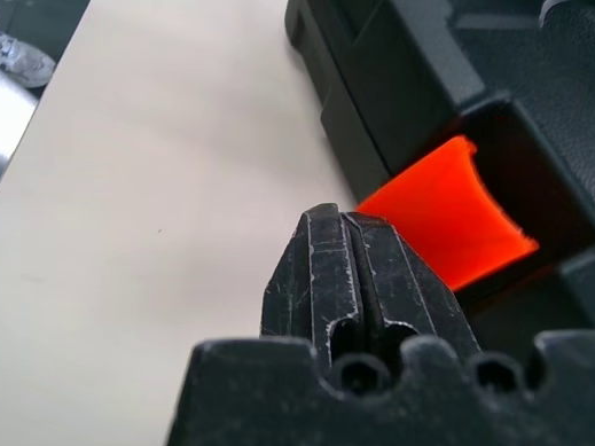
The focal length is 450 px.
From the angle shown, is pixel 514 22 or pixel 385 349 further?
pixel 514 22

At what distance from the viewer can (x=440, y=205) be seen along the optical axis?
3.43 inches

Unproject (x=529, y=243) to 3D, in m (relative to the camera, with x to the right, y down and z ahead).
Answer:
(0.044, 0.004, 0.084)

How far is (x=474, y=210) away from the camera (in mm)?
84

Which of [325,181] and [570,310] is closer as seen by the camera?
[570,310]

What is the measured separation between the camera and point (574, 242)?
84 mm

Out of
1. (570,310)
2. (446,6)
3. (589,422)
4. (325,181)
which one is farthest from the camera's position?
(325,181)

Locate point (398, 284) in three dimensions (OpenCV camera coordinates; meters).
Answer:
(0.017, 0.010, 0.074)

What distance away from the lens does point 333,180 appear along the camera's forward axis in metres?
0.14

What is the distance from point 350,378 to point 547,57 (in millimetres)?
97

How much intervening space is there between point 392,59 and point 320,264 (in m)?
0.06

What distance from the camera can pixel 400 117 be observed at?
0.350 feet

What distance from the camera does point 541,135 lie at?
0.296 feet

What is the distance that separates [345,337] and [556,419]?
28mm

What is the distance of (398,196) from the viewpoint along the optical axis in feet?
0.33

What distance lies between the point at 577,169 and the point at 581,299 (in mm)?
28

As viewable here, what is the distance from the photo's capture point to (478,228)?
84 mm

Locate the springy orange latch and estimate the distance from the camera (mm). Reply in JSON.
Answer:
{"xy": [447, 225], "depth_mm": 86}
